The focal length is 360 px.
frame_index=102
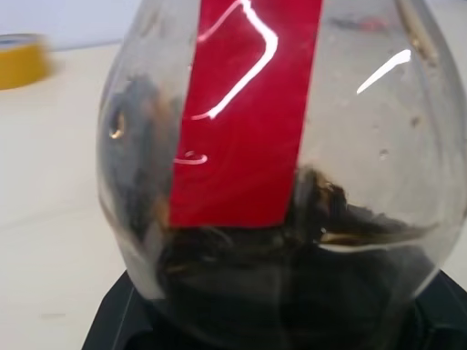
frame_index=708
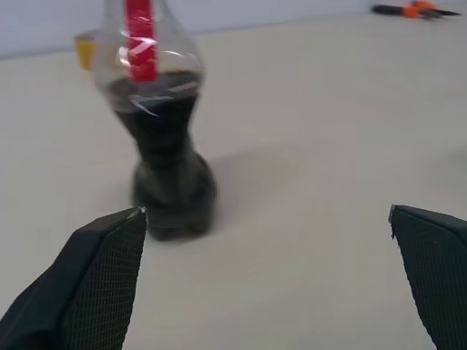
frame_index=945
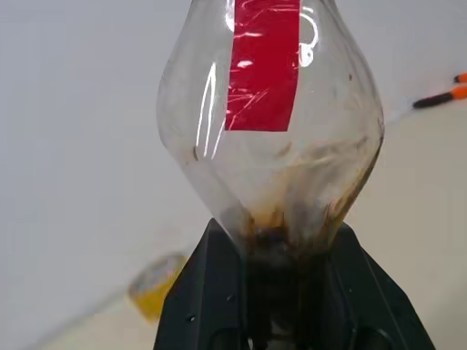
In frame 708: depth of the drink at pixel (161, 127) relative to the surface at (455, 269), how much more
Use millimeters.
110 millimeters
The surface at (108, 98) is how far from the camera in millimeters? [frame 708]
181 millimeters
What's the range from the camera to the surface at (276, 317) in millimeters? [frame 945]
71 millimeters
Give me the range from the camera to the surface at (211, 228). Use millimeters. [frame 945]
74 millimeters
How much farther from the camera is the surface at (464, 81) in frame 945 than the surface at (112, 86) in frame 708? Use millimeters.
460 millimeters
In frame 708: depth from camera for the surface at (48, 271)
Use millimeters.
65 millimeters
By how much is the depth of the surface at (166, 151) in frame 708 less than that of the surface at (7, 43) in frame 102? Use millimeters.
206 millimeters
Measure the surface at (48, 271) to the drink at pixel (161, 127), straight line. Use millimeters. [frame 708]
124 millimeters
